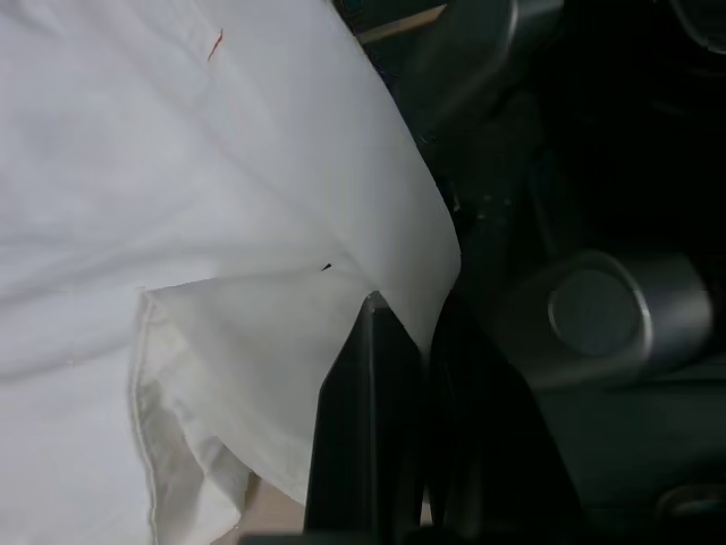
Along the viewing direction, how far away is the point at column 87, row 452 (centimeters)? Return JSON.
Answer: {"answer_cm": 15.6}
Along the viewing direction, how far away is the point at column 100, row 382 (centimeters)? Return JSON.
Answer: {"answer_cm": 15.9}
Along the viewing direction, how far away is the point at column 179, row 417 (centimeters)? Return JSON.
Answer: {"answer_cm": 14.9}
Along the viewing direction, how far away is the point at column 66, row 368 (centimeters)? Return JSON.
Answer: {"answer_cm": 16.3}
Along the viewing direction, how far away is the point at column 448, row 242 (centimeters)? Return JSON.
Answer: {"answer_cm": 8.7}
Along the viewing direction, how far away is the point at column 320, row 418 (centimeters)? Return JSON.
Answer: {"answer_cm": 6.4}
